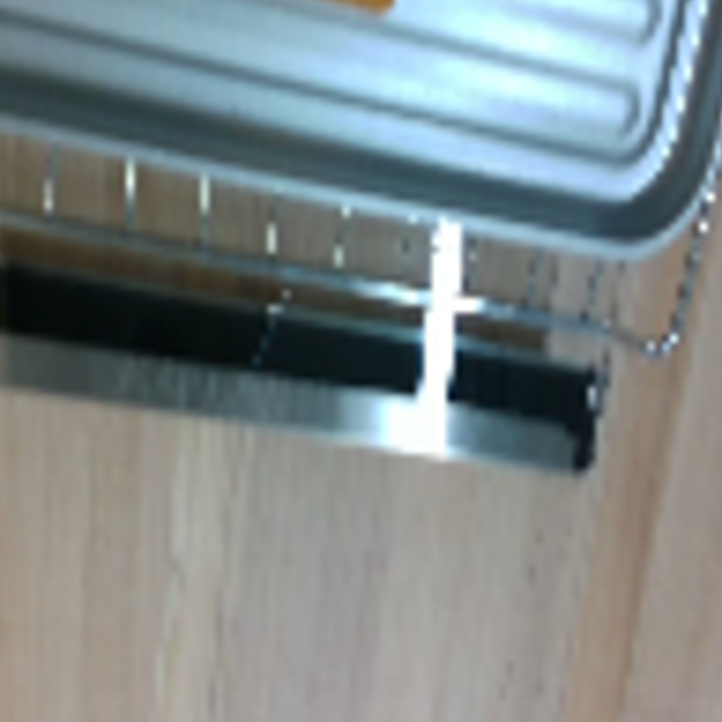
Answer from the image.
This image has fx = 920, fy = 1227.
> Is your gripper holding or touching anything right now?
No gripper fingers are visible in the picture, and nothing can be seen being held.
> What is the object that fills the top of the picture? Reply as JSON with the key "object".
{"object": "ridged metal tray"}
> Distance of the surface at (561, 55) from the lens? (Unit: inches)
13.3 inches
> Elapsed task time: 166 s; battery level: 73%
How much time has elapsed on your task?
The elapsed task time is 166 s.
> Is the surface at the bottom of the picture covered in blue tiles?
No, it has a light brown wood-grain look.
